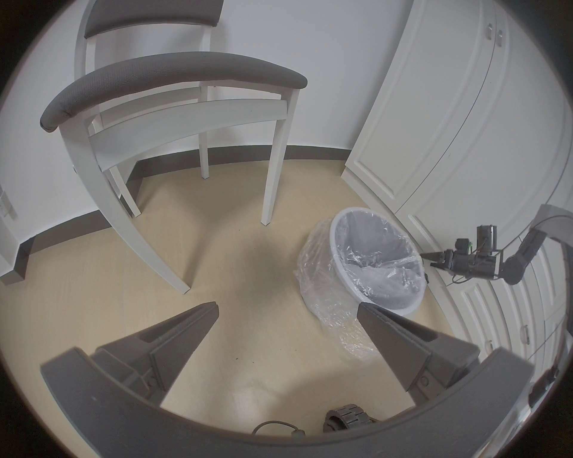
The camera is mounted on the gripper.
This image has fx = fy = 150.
**Quick sanity check: pixel 228,322 more than 200 millimetres out from the camera?**
yes

**Find the real distance, not the image one, between pixel 260,335 and pixel 348,217. (in mm)**
~345 millimetres

**Compute the depth of pixel 260,335 in camera coordinates. (in mm)**
~327 millimetres

**For pixel 172,111 and pixel 348,217, whose distance to the camera is larger?**
pixel 348,217

**Determine whether pixel 297,362 or pixel 155,181 is closer to the camera.**
pixel 297,362

**What's the depth of pixel 265,100 in this frame, in mm?**
~205 millimetres

